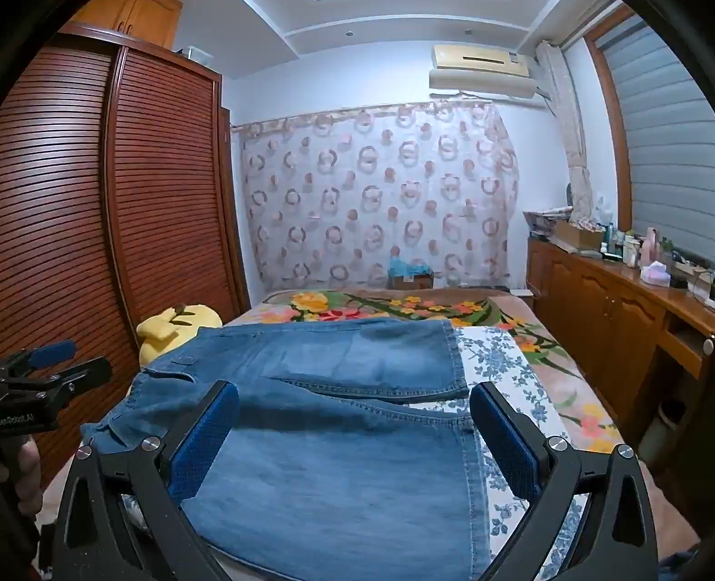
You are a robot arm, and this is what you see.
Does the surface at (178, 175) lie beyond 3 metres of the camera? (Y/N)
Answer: N
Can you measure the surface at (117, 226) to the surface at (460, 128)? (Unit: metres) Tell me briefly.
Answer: Best guess: 2.14 metres.
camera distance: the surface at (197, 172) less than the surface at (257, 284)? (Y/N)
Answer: Y
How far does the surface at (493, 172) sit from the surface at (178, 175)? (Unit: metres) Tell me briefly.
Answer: About 2.01 metres, straight-line.
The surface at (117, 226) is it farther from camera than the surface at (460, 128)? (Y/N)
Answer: N
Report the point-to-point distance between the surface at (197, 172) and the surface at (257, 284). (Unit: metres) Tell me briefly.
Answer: It's about 1.36 metres.
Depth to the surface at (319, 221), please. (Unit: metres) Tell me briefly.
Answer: Roughly 2.18 metres from the viewpoint.
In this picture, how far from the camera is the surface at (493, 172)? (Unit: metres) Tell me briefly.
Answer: I'd estimate 1.82 metres.
